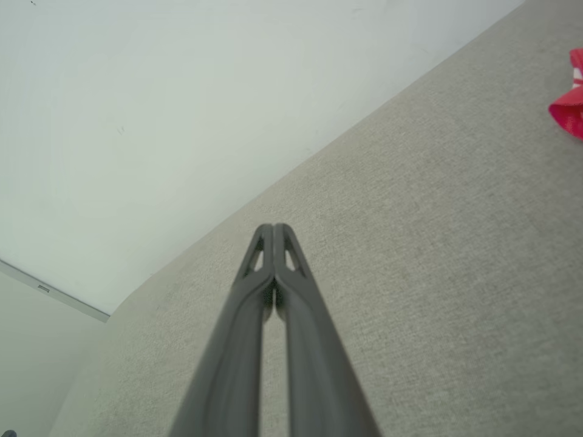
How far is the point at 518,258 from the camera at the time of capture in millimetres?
178

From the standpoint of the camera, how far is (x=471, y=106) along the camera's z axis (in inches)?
11.22

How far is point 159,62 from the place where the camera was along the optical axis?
549 millimetres

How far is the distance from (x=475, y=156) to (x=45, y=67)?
30.06 inches

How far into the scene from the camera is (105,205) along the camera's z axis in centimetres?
75.4

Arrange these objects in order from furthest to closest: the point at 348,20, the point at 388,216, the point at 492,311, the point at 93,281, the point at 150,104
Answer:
the point at 93,281 → the point at 150,104 → the point at 348,20 → the point at 388,216 → the point at 492,311

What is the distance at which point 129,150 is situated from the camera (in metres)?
0.66

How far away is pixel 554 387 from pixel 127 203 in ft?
2.71

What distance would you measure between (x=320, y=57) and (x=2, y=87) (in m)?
0.68

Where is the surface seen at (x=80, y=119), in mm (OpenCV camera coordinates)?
(-466, -220, 618)

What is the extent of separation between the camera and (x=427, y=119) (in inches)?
12.51

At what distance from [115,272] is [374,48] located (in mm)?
936

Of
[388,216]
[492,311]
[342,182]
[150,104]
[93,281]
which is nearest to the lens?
[492,311]

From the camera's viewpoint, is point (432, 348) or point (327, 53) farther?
point (327, 53)

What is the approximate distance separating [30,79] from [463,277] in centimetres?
82.6

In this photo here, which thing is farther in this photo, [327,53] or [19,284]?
[19,284]

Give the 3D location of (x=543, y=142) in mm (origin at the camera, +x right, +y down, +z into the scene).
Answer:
(175, -53, 213)

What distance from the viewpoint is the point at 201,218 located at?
2.522 feet

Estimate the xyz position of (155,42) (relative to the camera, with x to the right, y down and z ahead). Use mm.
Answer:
(-253, -328, 529)

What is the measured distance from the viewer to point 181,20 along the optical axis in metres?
0.51

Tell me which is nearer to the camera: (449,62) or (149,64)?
(449,62)

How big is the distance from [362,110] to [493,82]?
0.33 meters

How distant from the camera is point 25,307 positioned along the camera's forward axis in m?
0.93
